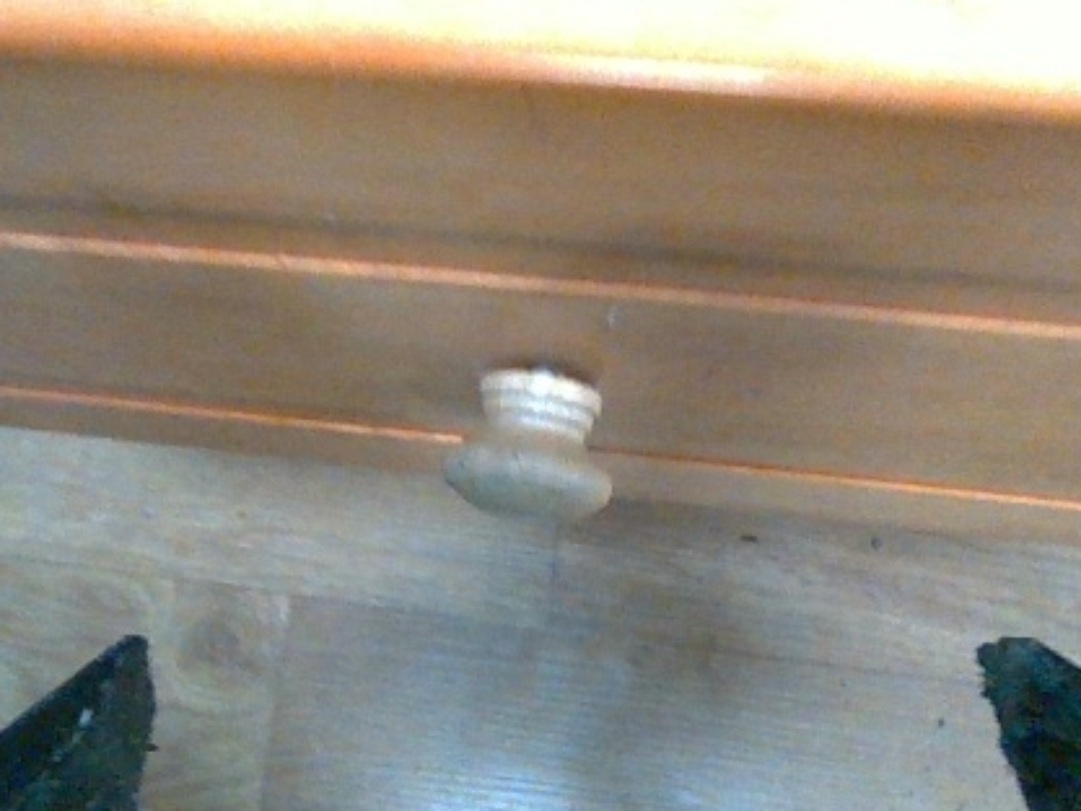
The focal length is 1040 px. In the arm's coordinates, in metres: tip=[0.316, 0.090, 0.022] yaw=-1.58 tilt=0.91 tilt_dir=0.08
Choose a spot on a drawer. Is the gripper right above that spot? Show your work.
Drawer: pixel (955, 405)
Where the gripper would land: (580, 799)
Gap right in the image ~ 0.055 m
Gap up in the image ~ 0.039 m
Image right, in the arm's axes = (cos(yaw), sin(yaw)) = (cos(-1.58), sin(-1.58)) = (-0.009, -1.000)
Image up, in the arm's axes = (-sin(yaw), cos(yaw)) = (1.000, -0.009)
Move = gap right * image right + gap up * image up = 0.055 * (-0.009, -1.000) + 0.039 * (1.000, -0.009) = (0.039, -0.055) m
New position = tip + move = (0.316, 0.090) + (0.039, -0.055) = (0.355, 0.035) m
Distance to move = sqrt(0.039**2 + (-0.055)**2) = 0.067 m
Lined up (within 0.02 m)? 0.067 >= 0.02, so no
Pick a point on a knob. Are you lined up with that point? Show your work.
Knob: pixel (524, 465)
Where the gripper would land: (580, 799)
Gap right in the image ~ -0.003 m
Gap up in the image ~ 0.030 m
Image right, in the arm's axes = (cos(yaw), sin(yaw)) = (cos(-1.58), sin(-1.58)) = (-0.009, -1.000)
Image up, in the arm's axes = (-sin(yaw), cos(yaw)) = (1.000, -0.009)
Move = gap right * image right + gap up * image up = -0.003 * (-0.009, -1.000) + 0.030 * (1.000, -0.009) = (0.030, 0.003) m
New position = tip + move = (0.316, 0.090) + (0.030, 0.003) = (0.346, 0.093) m
Distance to move = sqrt(0.030**2 + 0.003**2) = 0.030 m
Lined up (within 0.02 m)? 0.030 >= 0.02, so no
